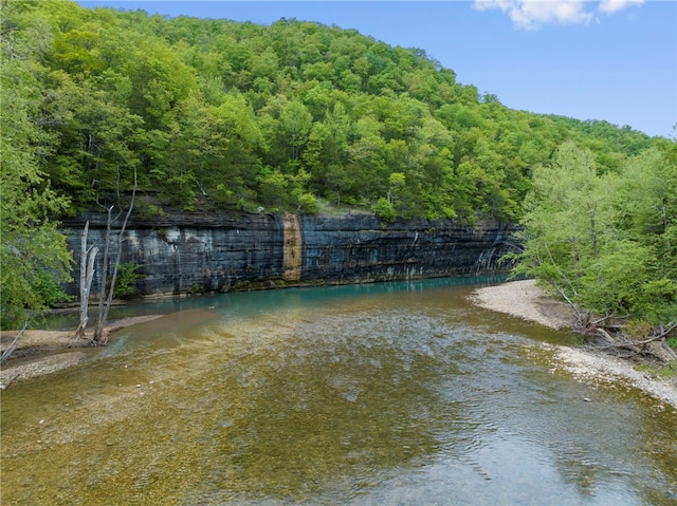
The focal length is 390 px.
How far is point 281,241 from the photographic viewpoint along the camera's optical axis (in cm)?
4238

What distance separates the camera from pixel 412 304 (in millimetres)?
32594

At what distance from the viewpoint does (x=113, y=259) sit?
3347cm

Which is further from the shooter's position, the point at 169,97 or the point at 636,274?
the point at 169,97

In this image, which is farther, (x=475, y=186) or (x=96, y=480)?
(x=475, y=186)

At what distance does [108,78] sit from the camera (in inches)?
1448

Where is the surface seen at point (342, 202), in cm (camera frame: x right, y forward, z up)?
(48, 5000, 655)

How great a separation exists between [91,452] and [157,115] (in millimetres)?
37011

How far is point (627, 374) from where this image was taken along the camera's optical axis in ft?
49.3

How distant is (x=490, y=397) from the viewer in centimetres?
1326

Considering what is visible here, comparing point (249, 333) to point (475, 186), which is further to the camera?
point (475, 186)

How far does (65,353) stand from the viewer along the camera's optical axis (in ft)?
58.5

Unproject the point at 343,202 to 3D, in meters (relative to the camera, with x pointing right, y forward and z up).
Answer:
(0.61, 50.00, 6.55)

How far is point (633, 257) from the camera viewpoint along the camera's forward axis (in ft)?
59.7

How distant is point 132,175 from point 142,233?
5.27m

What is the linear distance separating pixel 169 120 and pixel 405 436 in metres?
38.9

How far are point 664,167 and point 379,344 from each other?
650 inches

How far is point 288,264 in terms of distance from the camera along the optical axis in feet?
142

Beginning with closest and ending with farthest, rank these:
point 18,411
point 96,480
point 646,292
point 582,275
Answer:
point 96,480 < point 18,411 < point 646,292 < point 582,275

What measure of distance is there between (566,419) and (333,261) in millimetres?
36042

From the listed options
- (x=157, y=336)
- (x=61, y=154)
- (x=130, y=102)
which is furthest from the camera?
(x=130, y=102)

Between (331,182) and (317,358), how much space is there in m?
34.8

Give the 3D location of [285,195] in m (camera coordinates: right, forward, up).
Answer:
(-5.98, 43.44, 6.40)
